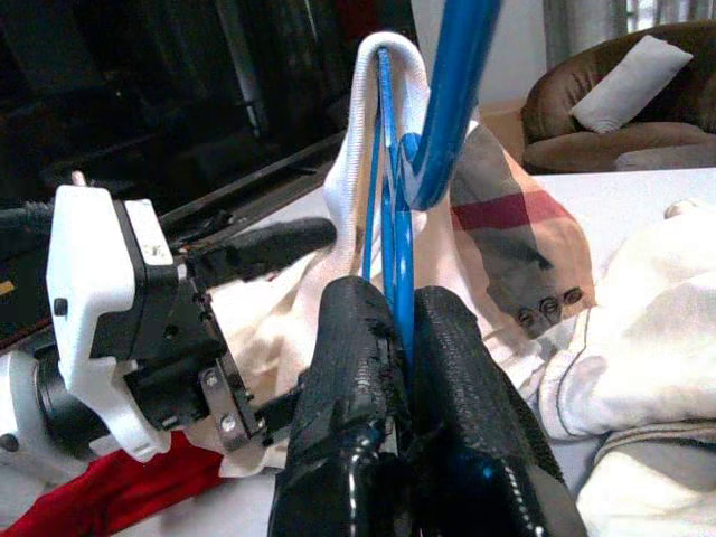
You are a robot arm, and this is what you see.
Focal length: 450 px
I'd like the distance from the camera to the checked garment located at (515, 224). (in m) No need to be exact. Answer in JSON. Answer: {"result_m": 0.24}
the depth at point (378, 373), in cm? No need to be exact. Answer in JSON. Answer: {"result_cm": 6}
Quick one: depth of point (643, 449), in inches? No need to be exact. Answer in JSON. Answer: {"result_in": 9}
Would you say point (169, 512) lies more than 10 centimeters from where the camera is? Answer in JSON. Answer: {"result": true}
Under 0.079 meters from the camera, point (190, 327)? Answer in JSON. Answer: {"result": false}
